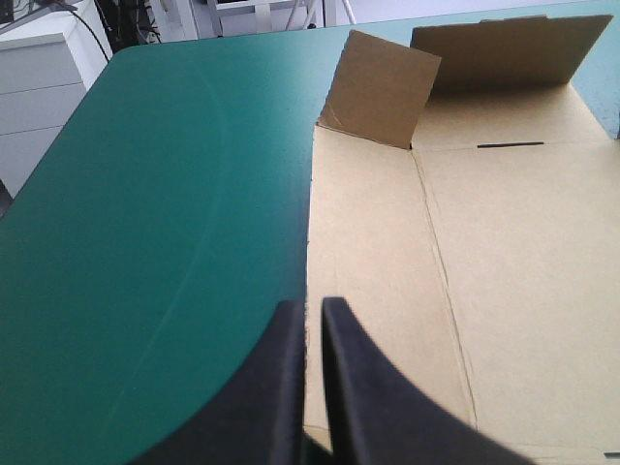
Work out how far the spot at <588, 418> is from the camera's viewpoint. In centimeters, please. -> 25.6 centimeters.
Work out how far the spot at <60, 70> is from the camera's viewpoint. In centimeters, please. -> 144.9 centimeters.
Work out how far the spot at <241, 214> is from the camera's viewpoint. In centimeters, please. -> 41.0 centimeters.
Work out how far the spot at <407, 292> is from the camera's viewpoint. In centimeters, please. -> 32.4 centimeters.
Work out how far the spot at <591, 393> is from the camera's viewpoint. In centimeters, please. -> 26.7 centimeters.
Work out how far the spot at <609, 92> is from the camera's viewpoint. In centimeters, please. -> 50.2 centimeters.
